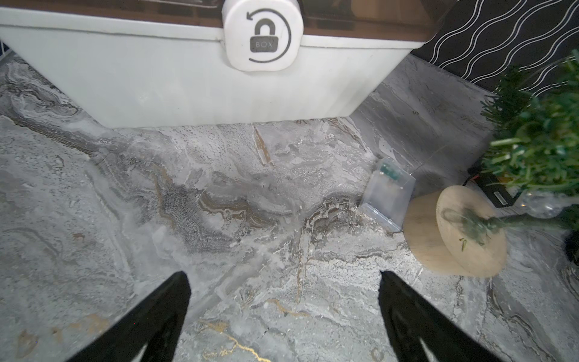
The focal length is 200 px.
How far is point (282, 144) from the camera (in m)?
0.265
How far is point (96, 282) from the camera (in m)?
0.177
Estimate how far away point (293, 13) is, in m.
0.120
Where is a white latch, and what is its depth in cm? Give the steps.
Location: (262, 24)
Edge pixels: (224, 35), (302, 35)
Size in the image = 302 - 224 = 78 px
Physical size ≈ 4.9 cm
Depth = focal length * physical size / size in the image = 200 * 4.9 / 78 = 12.6 cm
